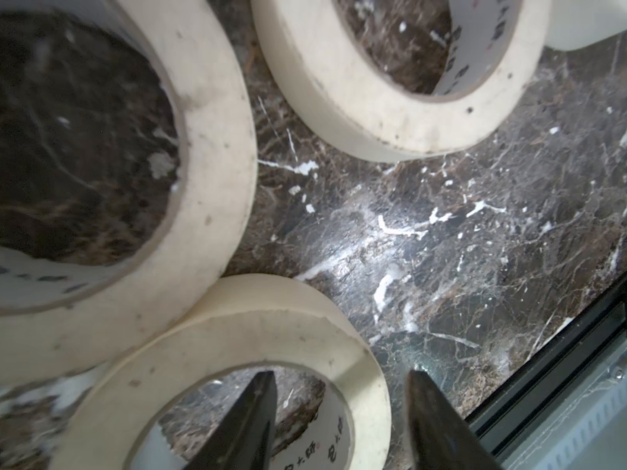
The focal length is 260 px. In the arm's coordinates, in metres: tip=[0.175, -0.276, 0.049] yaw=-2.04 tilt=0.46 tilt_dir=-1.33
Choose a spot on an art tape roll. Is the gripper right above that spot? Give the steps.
Art tape roll: at (383, 123)
Going straight down, the gripper lands at: (334, 370)
Gap right in the image ≈ 0.017 m
Gap up in the image ≈ 0.085 m
Image right, in the arm's axes = (cos(yaw), sin(yaw)) = (cos(-2.04), sin(-2.04)) = (-0.452, -0.892)
Image up, in the arm's axes = (-sin(yaw), cos(yaw)) = (0.892, -0.452)
Move = gap right * image right + gap up * image up = 0.017 * (-0.452, -0.892) + 0.085 * (0.892, -0.452) = (0.068, -0.054) m
Goal = tip + move = (0.175, -0.276) + (0.068, -0.054) = (0.243, -0.330) m
Distance to move = sqrt(0.068^2 + (-0.054)^2) = 0.087 m
Lined up (within 0.02 m)? 0.087 >= 0.02, so no
